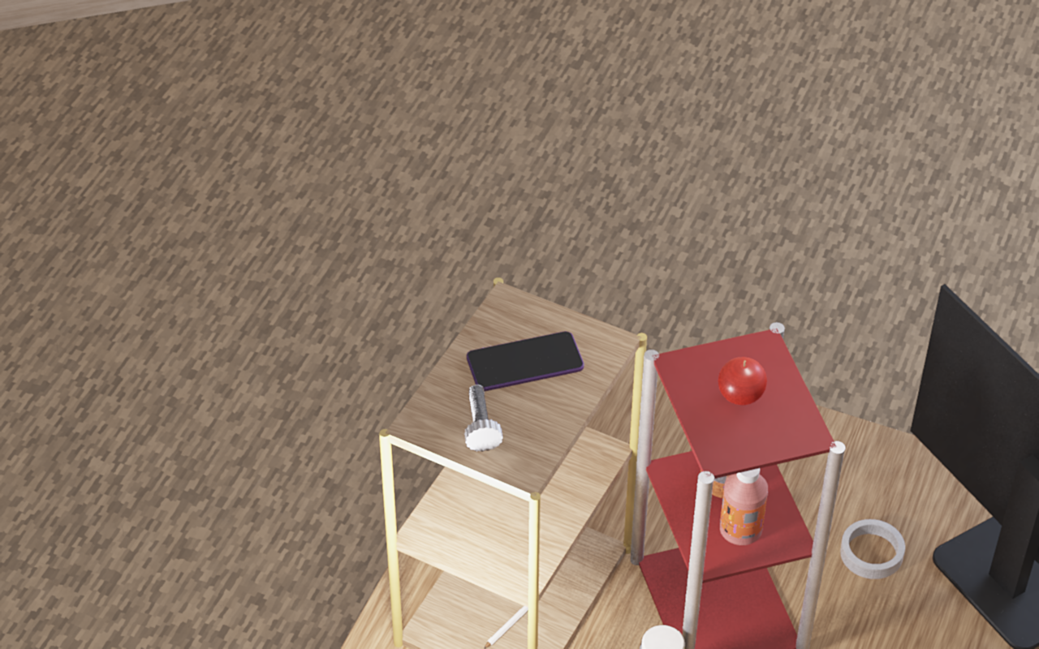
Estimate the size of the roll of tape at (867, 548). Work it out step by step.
Real size ~ 9.9 cm
Endpoints: (842, 543), (902, 555)
Size in pixels = sqrt((902 - 842)**2 + (555 - 543)**2) = 61 px
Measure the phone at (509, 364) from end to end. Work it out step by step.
Real size ~ 15.0 cm
Endpoints: (471, 372), (578, 350)
Size in pixels = sqrt((578 - 471)**2 + (372 - 350)**2) = 109 px
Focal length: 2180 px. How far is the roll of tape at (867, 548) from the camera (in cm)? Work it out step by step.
Depth = focal length * real size / size in pixels = 2180 * 9.9 / 61 = 353.8 cm
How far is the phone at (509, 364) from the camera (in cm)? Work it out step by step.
Depth = focal length * real size / size in pixels = 2180 * 15.0 / 109 = 300.0 cm
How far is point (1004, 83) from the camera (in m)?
5.342
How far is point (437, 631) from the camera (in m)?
3.233
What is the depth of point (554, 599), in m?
3.273
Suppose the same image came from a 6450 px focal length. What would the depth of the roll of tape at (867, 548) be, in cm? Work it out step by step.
Depth = focal length * real size / size in pixels = 6450 * 9.9 / 61 = 1046.8 cm
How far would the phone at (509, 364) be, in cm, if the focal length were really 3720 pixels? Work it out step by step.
Depth = focal length * real size / size in pixels = 3720 * 15.0 / 109 = 511.9 cm
